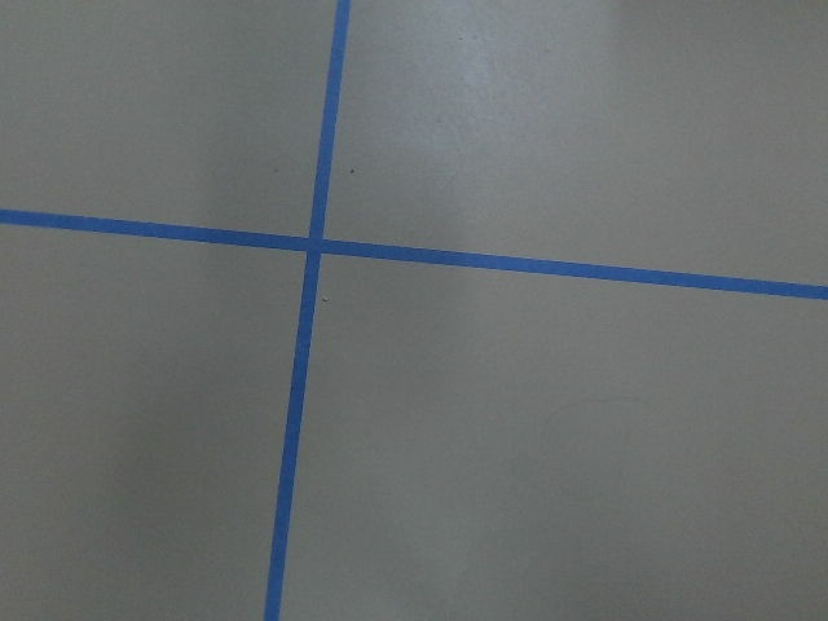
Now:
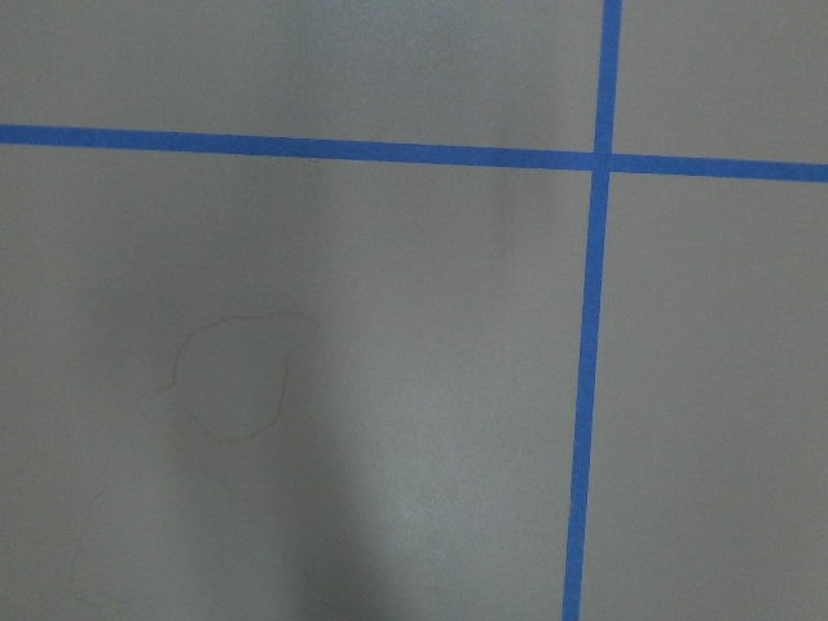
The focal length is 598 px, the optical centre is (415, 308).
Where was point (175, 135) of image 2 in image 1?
[549, 262]
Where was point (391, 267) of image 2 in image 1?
[703, 366]
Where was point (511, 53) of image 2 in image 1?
[786, 216]
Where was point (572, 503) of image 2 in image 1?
out of view
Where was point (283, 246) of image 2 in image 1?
[624, 347]
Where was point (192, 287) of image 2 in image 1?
[556, 375]
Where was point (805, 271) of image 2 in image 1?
out of view
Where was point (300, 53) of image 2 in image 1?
[639, 210]
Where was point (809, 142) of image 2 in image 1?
out of view
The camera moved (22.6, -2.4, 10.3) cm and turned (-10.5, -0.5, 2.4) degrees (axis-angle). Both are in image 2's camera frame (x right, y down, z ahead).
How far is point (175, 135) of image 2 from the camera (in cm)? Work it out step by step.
Match in image 1: (549, 262)
Lens distortion: small
Corrected for the turn = (549, 262) rotated by (10.5, 0.5, -2.4) degrees = (555, 143)
Parallax in x = 555 - 175 = 380 px
Pixels from centre = 555 - 415 = 140 px
Depth = (focal length · move right - pixels from centre · move ahead) / parallax = (598 · 22.6 - 140 · 10.3) / 380 = (13514.8 - 1442) / 380 = 12072.8 / 380 = 31.8 cm
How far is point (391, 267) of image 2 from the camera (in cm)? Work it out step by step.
Match in image 1: (703, 366)
Lens distortion: small
Corrected for the turn = (703, 366) rotated by (10.5, 0.5, -2.4) degrees = (710, 244)
Parallax in x = 710 - 391 = 319 px
Pixels from centre = 710 - 415 = 295 px
Depth = (focal length · move right - pixels from centre · move ahead) / parallax = (598 · 22.6 - 295 · 10.3) / 319 = (13514.8 - 3038.5) / 319 = 10476.3 / 319 = 32.8 cm
